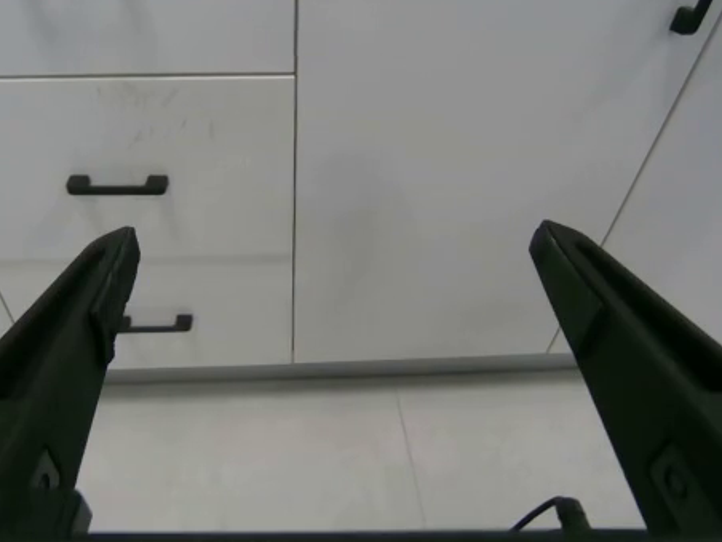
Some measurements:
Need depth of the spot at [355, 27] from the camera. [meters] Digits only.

0.486

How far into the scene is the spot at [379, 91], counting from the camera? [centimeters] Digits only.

53.0

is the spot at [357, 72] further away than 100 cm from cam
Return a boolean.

false

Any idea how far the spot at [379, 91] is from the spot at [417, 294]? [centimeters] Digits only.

29.2

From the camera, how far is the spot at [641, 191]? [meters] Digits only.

0.666

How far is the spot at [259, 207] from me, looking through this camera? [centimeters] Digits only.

59.3

